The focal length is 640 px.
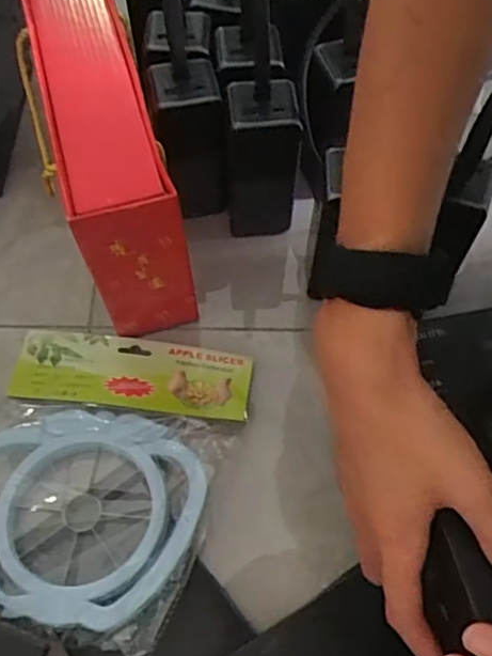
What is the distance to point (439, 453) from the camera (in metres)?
0.298

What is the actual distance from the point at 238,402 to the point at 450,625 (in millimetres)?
204

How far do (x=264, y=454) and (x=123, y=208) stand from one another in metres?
0.198

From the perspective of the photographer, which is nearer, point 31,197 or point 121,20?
point 121,20

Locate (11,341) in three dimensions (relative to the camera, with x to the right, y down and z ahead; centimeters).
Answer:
(-19.3, 1.1, 52.4)

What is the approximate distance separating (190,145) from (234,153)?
36mm

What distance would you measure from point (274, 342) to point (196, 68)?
21.8cm

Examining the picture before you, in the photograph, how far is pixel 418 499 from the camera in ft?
1.000

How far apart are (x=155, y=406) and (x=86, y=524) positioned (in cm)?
9.3

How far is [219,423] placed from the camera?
46.2 centimetres

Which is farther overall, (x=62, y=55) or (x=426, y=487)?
(x=62, y=55)

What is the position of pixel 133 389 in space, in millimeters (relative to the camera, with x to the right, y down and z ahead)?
(-84, 46, 480)

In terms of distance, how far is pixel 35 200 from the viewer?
58.0 centimetres

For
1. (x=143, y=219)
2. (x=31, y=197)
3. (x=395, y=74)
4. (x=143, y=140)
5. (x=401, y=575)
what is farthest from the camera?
(x=31, y=197)

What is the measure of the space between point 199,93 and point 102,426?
252mm

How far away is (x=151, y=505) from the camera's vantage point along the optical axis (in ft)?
1.402

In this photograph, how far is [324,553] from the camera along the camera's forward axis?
1.449ft

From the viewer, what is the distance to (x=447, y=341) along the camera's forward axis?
1.206 ft

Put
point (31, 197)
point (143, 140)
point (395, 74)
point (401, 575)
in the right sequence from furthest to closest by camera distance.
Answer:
point (31, 197) → point (143, 140) → point (401, 575) → point (395, 74)

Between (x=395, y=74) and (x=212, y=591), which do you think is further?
(x=212, y=591)

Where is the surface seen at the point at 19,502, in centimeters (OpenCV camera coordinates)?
(-15.4, 11.9, 43.4)

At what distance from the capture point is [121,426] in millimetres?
458

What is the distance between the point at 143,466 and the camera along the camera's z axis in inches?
17.60
